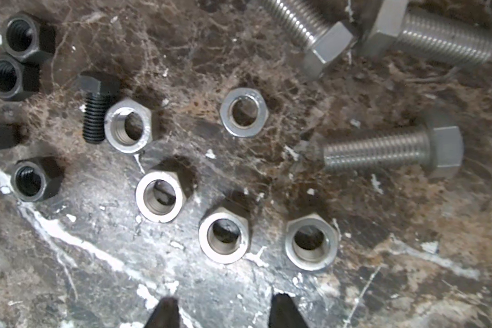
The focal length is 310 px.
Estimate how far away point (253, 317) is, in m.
0.157
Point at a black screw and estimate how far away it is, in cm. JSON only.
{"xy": [100, 84], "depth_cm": 14.0}
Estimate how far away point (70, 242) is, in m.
0.170
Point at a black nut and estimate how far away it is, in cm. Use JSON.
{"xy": [36, 173], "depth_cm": 16.6}
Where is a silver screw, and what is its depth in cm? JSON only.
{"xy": [429, 145], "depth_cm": 12.0}
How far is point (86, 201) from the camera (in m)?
0.166
